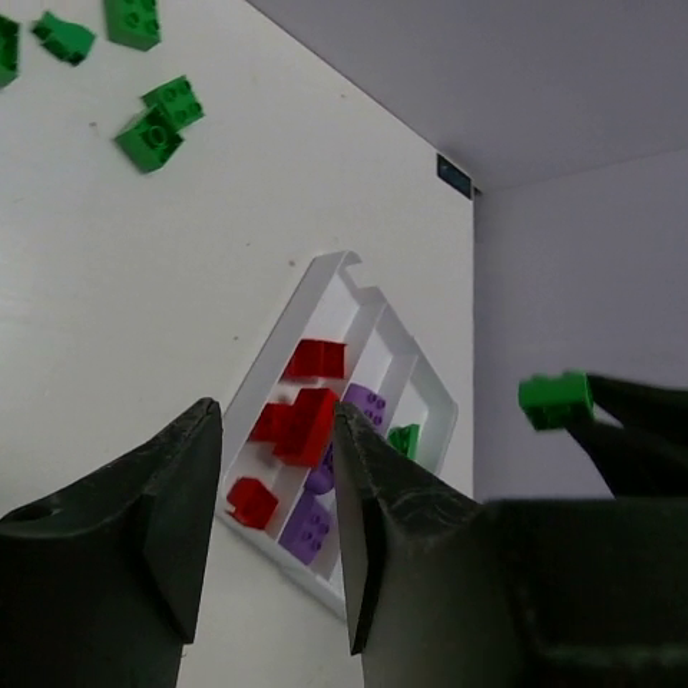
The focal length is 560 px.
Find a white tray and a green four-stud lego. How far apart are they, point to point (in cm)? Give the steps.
White tray: pixel (333, 308), depth ~ 55.5 cm
Green four-stud lego: pixel (132, 25), depth ~ 37.6 cm
Offset in the image plane ~ 23.1 cm
Depth offset = 55.5 - 37.6 = 17.9 cm
Total distance = sqrt(offset in the image plane**2 + depth offset**2) = sqrt(23.1**2 + 17.9**2) = 29.2 cm
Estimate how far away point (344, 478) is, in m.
0.114
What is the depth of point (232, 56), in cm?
47.4
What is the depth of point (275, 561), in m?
0.476
